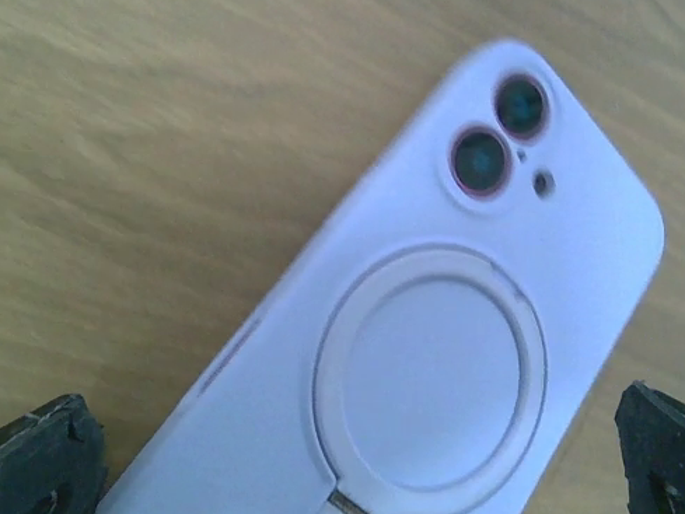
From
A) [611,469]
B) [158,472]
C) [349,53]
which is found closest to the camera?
[158,472]

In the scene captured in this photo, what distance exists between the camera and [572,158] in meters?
0.130

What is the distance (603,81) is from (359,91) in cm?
7.8

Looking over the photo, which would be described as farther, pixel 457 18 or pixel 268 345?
pixel 457 18

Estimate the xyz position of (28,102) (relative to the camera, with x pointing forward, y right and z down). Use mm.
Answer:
(97, -56, -27)

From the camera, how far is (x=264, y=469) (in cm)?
10.2

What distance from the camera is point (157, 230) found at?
105 millimetres

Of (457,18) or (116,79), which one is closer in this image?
(116,79)

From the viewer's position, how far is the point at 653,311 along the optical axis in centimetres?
15.8

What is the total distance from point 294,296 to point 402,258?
0.94 inches

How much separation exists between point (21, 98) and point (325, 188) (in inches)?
2.33

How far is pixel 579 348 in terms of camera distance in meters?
0.130

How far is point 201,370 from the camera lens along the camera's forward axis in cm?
10.8

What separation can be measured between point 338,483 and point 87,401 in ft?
0.161

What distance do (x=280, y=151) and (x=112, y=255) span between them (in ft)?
0.127

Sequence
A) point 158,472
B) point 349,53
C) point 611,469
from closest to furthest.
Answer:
point 158,472, point 349,53, point 611,469

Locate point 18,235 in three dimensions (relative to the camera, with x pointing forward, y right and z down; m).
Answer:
(0.096, -0.056, -0.004)

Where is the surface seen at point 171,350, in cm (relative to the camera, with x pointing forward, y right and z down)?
(10.6, -3.3, 1.8)

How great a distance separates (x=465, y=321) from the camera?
11.8cm

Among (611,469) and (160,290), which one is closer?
(160,290)

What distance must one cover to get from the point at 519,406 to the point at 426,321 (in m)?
0.032

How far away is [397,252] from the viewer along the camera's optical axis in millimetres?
112

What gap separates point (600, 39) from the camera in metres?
0.152
